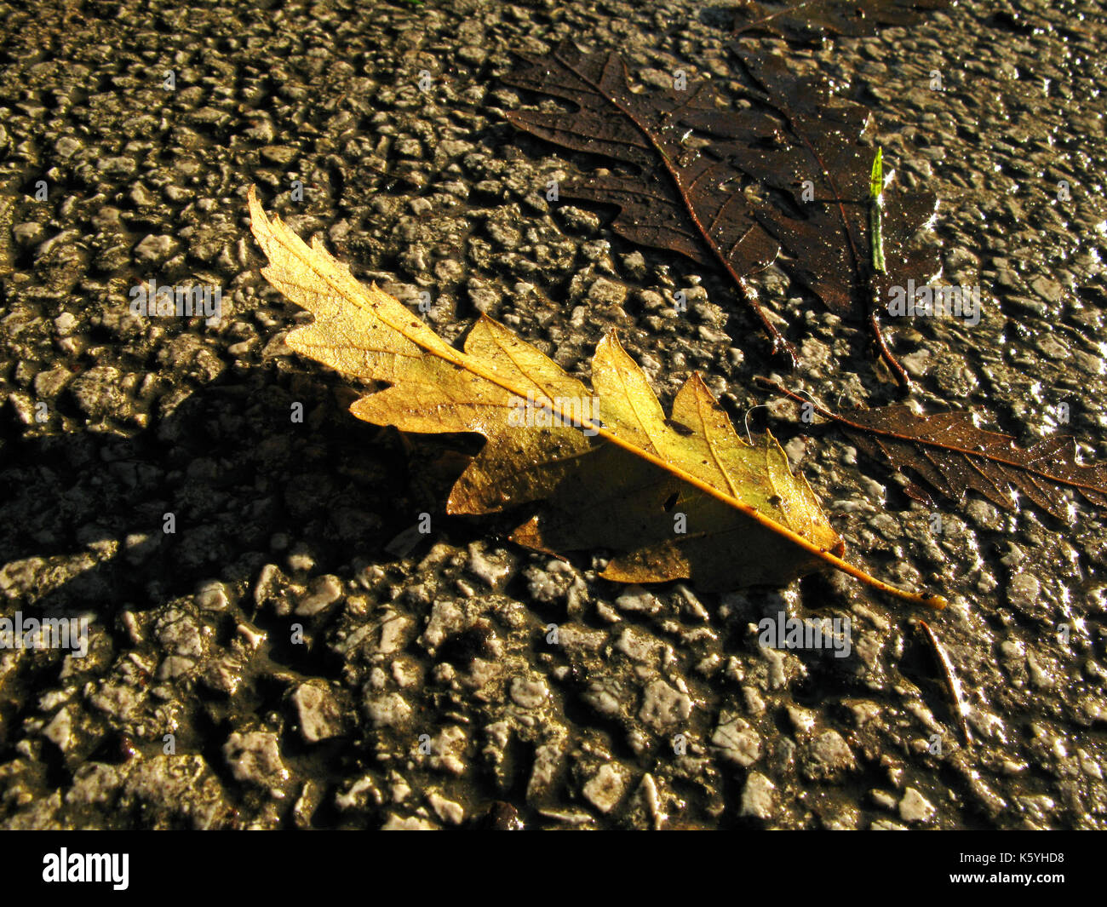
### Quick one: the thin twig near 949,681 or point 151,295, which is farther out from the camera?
Point 151,295

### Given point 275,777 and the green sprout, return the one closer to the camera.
Point 275,777

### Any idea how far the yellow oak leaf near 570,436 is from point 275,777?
5.4 centimetres

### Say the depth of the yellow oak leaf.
12.9 centimetres

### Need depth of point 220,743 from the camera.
11.5 centimetres

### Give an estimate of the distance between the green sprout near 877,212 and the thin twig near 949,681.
8.7 centimetres

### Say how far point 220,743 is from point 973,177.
16.6 centimetres

